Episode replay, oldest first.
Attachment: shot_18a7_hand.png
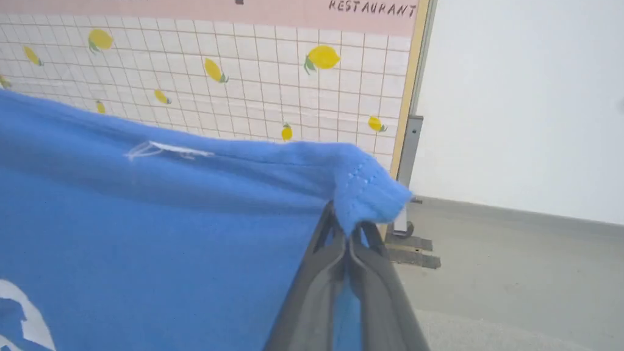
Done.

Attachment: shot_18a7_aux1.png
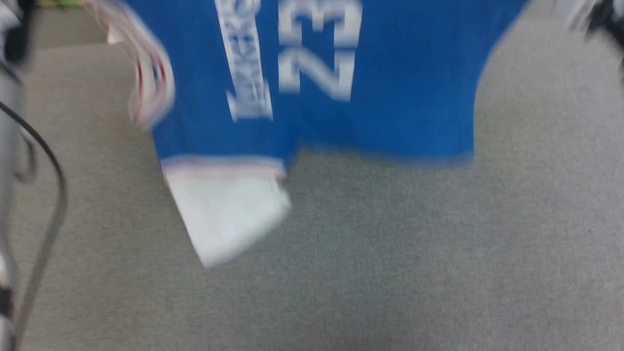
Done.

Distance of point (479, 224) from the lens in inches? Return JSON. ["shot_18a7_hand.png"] {"result_in": 34.9}
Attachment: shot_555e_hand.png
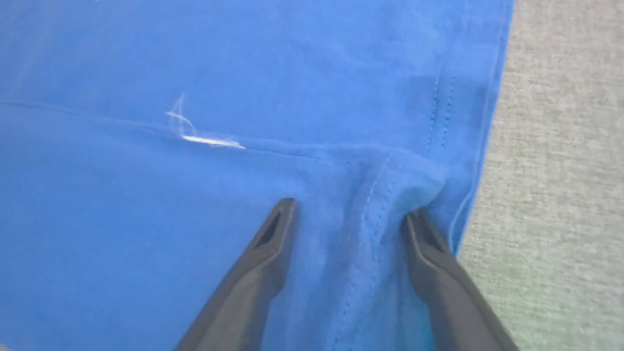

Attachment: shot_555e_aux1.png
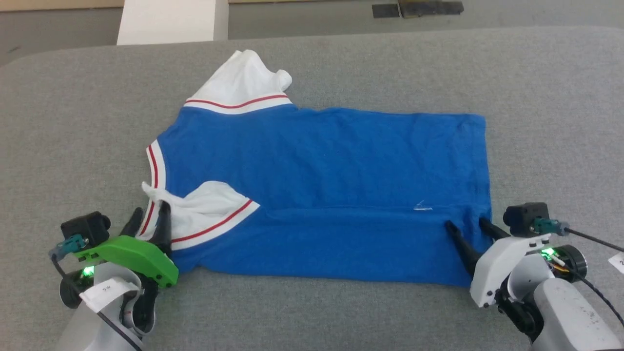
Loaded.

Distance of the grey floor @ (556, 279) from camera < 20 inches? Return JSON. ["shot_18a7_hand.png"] {"result": false}
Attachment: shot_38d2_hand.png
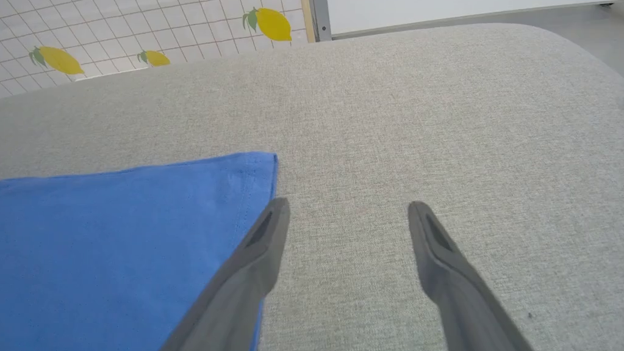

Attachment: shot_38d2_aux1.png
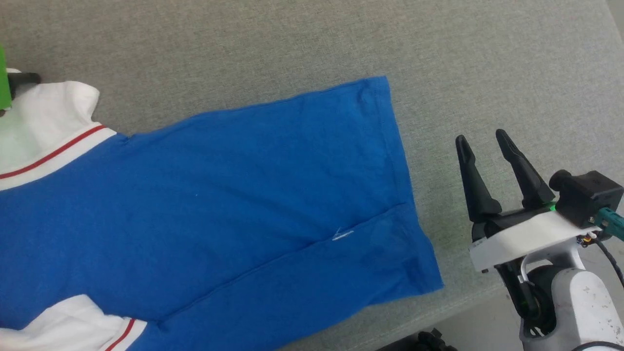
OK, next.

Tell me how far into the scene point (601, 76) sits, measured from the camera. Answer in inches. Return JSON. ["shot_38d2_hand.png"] {"result_in": 9.6}
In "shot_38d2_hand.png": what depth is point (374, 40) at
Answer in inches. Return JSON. {"result_in": 12.7}
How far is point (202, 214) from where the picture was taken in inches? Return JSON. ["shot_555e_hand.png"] {"result_in": 4.6}
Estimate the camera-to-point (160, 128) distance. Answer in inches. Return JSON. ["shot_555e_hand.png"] {"result_in": 5.3}
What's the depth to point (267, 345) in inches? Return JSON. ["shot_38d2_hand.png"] {"result_in": 5.6}
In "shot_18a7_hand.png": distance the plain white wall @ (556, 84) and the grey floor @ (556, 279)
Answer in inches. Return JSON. {"result_in": 19.6}
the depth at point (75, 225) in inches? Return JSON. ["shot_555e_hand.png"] {"result_in": 5.0}
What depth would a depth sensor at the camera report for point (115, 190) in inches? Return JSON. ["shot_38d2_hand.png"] {"result_in": 8.4}
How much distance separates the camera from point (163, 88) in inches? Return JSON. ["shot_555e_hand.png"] {"result_in": 5.6}
